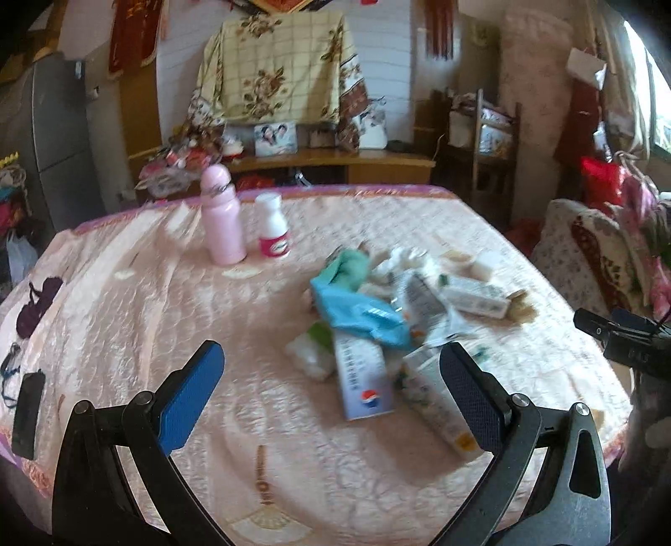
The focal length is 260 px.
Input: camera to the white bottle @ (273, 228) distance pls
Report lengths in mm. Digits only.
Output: 395
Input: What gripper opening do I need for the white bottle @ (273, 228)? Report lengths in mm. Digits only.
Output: 45
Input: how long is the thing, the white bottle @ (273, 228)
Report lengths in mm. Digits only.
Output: 106
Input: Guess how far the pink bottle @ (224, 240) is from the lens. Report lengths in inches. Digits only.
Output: 15.4
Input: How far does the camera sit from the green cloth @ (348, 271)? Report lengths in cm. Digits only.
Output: 33.8
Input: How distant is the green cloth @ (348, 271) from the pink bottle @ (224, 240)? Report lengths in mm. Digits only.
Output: 208
